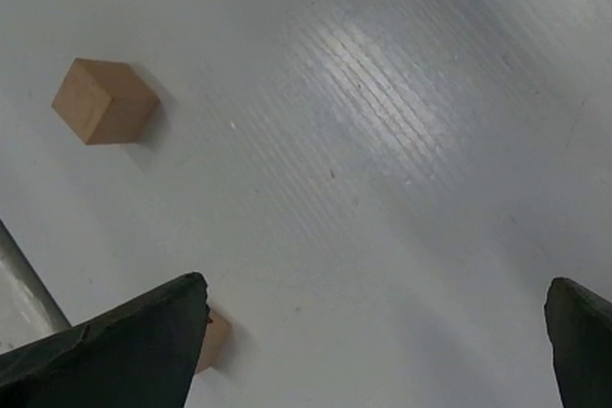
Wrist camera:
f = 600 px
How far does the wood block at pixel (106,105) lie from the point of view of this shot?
I'd estimate 27.2 cm.

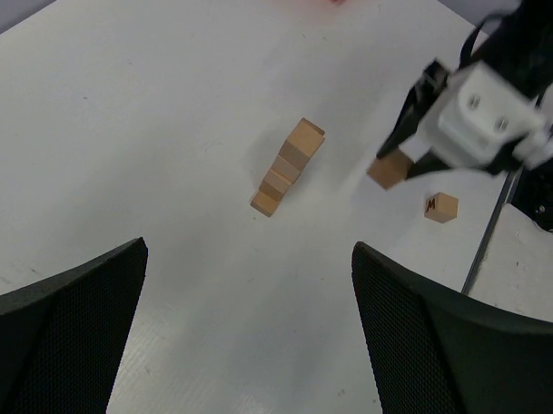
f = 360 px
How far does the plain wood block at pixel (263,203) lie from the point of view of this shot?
I'd estimate 44.5 cm.

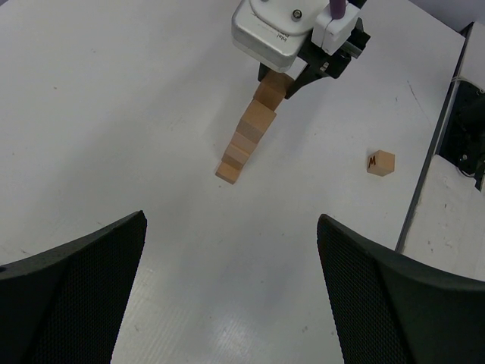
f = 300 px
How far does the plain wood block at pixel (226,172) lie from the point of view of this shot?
I'd estimate 41.9 cm.

